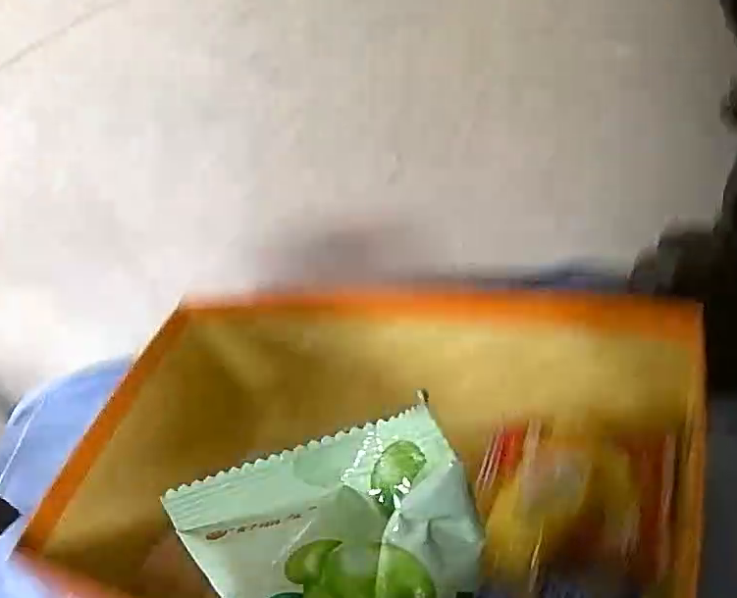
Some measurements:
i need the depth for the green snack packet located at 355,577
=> 3.2 inches
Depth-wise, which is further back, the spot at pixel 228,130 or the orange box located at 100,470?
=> the spot at pixel 228,130
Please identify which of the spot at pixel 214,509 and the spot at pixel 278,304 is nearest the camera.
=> the spot at pixel 214,509
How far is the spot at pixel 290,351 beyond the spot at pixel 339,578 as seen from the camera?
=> 12.5 inches
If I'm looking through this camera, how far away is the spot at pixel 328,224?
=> 17.2 inches
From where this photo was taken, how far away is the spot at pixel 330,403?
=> 16.3 inches
